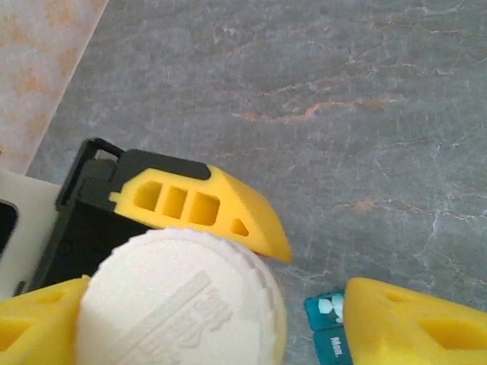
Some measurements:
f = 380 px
How far away does the ribbed white cap at pixel 182,310 sit from the point where this was shot? Give it in centimetres. Round it. Answer: It's 7 cm away.
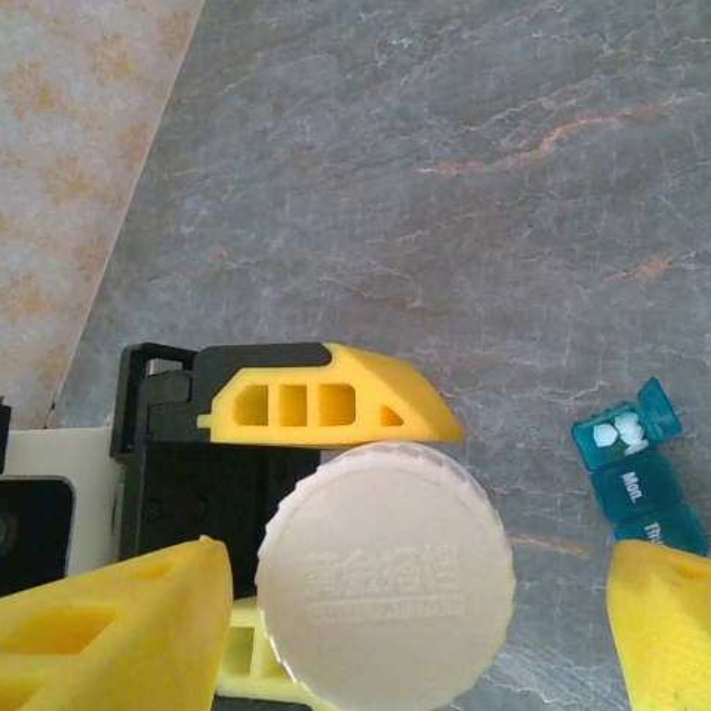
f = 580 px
How far away does the cap at pixel 387,566 sit from the point where this was shot? Give it in centimetres. Round it. Answer: It's 9 cm away.
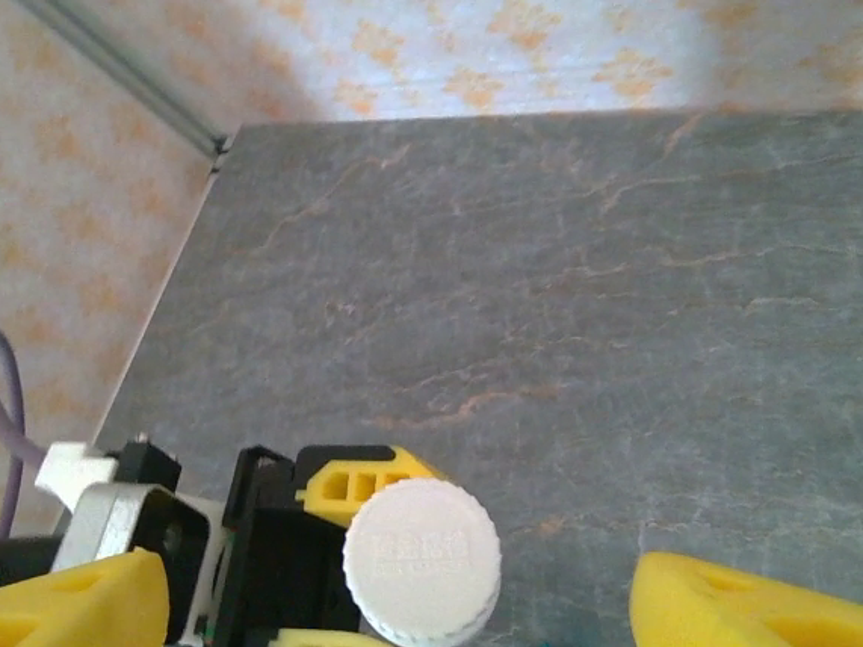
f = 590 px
How far away does the white ribbed screw cap sit from the point where this was shot? Give it in centimetres. Round it. Answer: It's 15 cm away.
